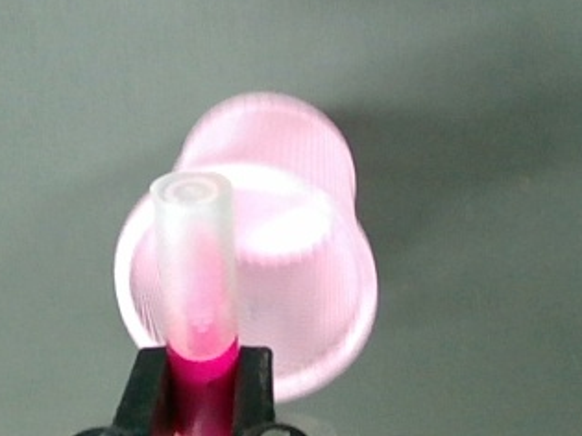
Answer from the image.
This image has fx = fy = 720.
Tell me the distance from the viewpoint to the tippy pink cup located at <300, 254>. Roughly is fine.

approximately 0.35 m

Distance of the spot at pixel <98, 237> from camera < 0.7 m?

yep

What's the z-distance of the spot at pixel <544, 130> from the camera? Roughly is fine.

approximately 0.32 m

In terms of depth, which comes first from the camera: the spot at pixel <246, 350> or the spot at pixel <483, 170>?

the spot at pixel <246, 350>

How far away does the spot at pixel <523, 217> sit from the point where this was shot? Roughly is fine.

approximately 0.34 m

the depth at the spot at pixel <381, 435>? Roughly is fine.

approximately 0.39 m

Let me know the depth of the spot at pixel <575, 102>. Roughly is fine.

approximately 0.31 m

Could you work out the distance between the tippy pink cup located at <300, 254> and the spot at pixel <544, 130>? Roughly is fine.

approximately 0.12 m

